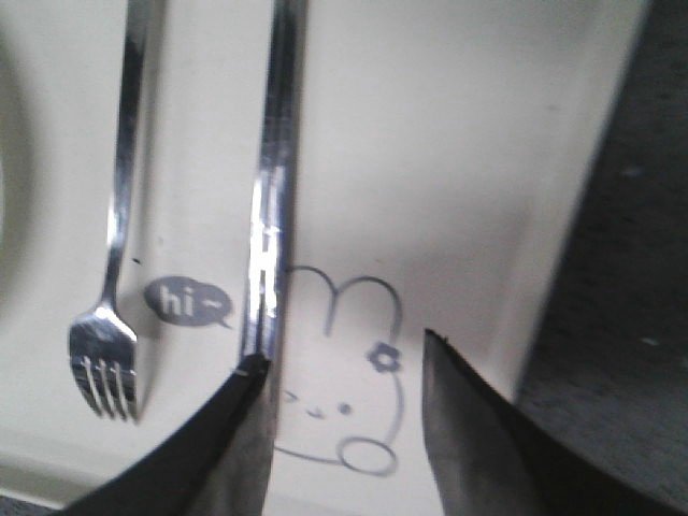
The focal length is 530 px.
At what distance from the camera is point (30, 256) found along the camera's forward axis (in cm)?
18.8

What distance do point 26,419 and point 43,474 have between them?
0.022 metres

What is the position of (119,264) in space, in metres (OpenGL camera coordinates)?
(-0.075, -0.007, -0.181)

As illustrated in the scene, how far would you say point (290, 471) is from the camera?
7.50 inches

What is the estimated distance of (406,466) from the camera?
0.183 meters

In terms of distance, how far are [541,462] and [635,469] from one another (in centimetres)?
13.3

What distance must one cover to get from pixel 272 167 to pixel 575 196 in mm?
93

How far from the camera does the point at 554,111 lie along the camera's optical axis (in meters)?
0.154

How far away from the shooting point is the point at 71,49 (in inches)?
6.74

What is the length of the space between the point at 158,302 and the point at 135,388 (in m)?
0.030

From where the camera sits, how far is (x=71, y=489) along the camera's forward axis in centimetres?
20.1

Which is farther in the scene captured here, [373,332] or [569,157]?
[373,332]

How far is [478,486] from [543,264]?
97 mm

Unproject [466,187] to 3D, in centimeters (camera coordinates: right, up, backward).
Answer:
(3.8, 1.8, -16.2)

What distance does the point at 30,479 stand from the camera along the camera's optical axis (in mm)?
202

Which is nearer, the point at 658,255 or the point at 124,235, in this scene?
the point at 658,255

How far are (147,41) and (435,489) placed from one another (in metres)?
0.176

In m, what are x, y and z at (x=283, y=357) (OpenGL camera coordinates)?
(-0.020, -0.038, -0.182)

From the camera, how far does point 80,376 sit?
0.592ft

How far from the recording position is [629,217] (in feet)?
0.522

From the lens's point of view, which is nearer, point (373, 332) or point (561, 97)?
point (561, 97)
